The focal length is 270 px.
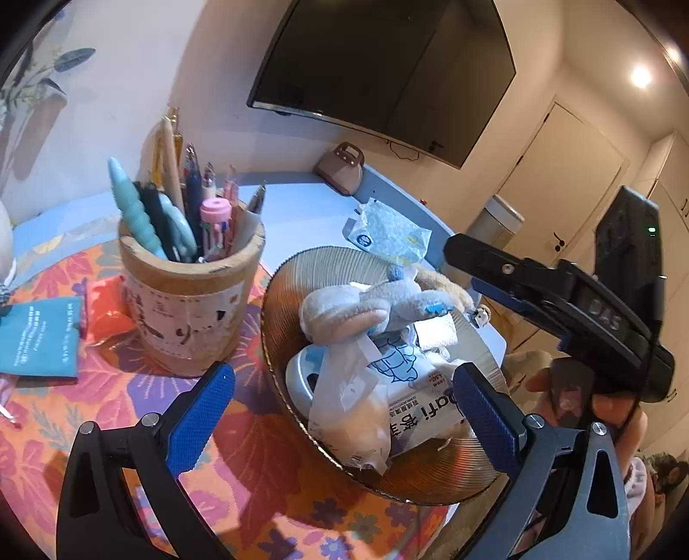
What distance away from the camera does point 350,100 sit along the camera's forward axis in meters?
0.370

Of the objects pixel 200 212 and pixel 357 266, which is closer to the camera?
pixel 200 212

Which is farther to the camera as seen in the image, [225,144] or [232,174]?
[232,174]

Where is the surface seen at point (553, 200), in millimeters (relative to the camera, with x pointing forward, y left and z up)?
(1650, -1847, 765)

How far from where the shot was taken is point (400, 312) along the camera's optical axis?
7.36 inches

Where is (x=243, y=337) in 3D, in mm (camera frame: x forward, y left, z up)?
(232, 92, -47)

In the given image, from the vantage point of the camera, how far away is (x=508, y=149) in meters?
1.467

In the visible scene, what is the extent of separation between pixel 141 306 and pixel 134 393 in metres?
0.086

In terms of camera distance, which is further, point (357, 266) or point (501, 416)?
point (357, 266)

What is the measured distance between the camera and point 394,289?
0.197m

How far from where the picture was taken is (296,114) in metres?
0.332

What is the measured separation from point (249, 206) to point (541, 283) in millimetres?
162

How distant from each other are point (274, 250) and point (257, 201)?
201 millimetres

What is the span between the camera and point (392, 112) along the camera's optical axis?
1.498ft

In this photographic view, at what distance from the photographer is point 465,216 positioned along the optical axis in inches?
76.57

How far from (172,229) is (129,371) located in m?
0.133

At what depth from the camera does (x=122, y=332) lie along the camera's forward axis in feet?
0.538

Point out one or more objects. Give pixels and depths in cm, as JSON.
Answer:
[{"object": "ribbed amber bowl", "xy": [327, 259], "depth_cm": 27.5}, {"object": "wooden pen holder", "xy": [190, 302], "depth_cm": 12.5}, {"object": "grey-blue plush toy", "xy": [366, 306], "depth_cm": 16.5}]
